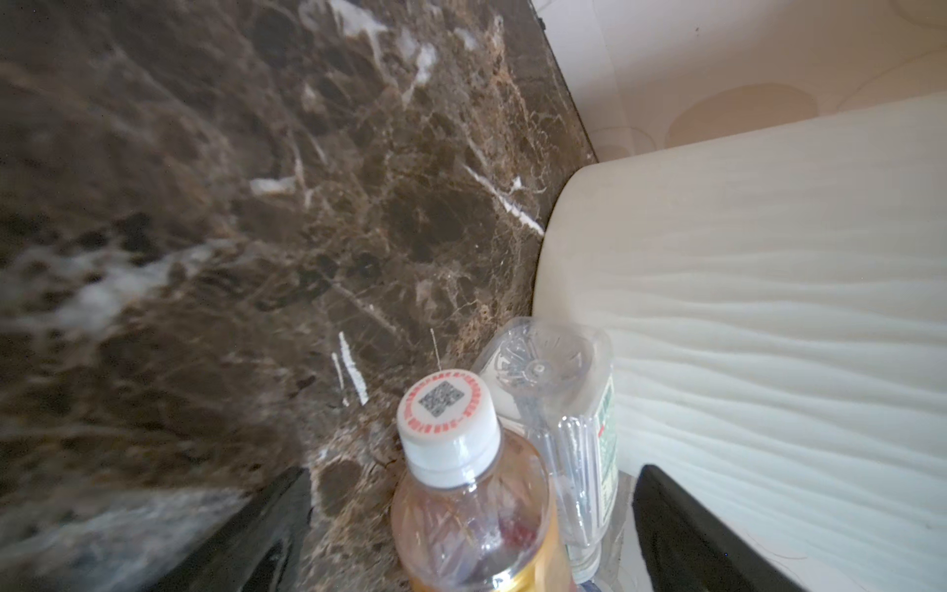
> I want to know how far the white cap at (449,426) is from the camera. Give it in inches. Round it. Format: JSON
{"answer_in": 4}
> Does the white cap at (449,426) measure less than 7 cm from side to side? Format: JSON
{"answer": true}
